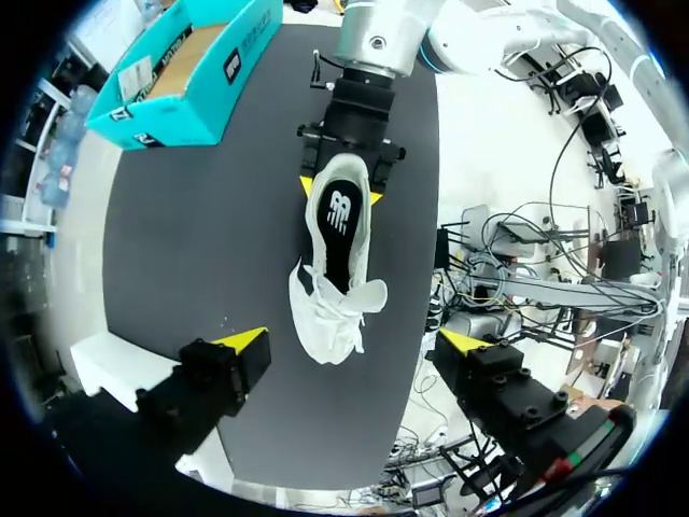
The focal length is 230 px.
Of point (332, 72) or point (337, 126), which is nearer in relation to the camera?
point (337, 126)

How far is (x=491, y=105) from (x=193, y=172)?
7.069ft

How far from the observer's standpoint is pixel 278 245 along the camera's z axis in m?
0.342

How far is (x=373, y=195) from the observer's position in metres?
0.318

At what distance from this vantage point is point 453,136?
4.207ft

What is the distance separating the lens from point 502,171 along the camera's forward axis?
1.367 m

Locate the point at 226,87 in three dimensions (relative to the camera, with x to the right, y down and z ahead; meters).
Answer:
(-0.212, -0.275, 0.263)

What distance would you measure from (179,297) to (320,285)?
10.74 inches

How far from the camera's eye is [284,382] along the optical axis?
0.340 metres

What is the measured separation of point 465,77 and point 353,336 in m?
2.161

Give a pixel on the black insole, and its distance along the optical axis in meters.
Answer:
[336,231], 0.320 meters

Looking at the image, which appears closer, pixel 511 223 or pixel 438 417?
pixel 511 223

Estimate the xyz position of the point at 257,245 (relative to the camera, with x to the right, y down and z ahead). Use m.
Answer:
(-0.149, -0.009, 0.336)

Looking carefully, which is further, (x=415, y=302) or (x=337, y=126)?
(x=415, y=302)

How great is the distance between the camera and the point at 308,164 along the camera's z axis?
0.297 meters

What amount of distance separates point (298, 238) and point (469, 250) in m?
0.976

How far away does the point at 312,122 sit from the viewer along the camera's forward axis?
35.2cm

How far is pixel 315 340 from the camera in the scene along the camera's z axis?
299 millimetres
